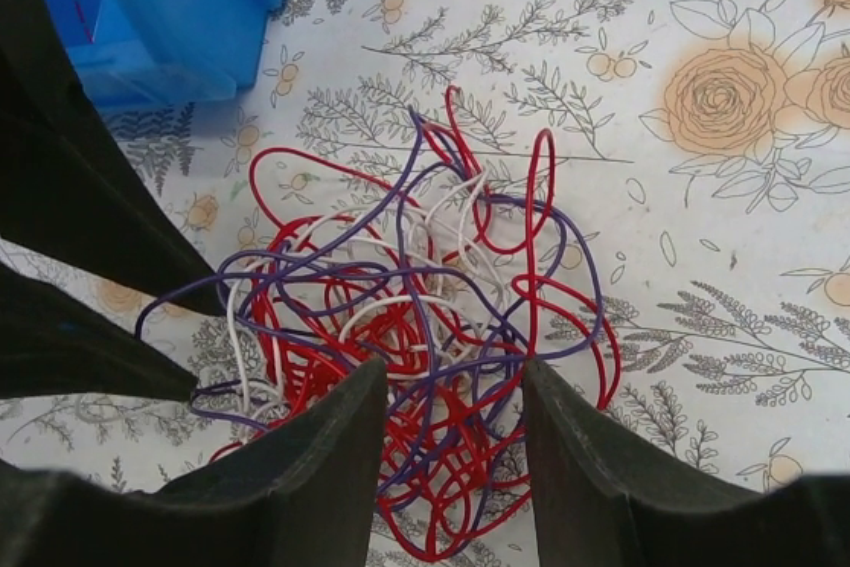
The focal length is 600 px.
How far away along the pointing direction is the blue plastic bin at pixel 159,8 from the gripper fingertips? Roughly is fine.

15 cm.

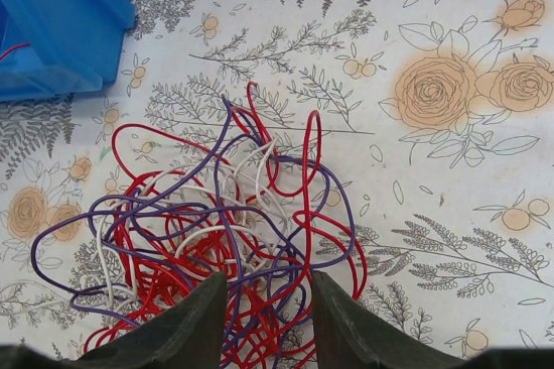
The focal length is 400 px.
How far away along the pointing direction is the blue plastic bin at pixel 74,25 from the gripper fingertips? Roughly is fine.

17 cm.

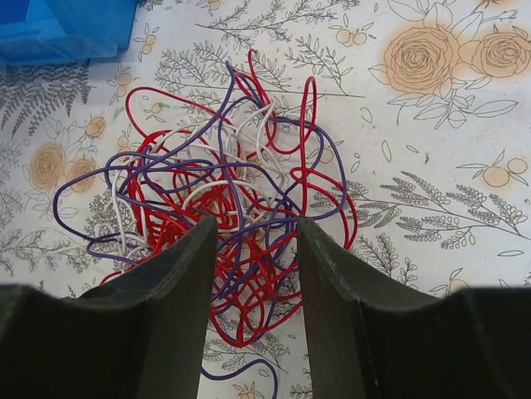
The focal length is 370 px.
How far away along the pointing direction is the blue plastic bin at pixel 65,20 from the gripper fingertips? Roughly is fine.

14 cm.

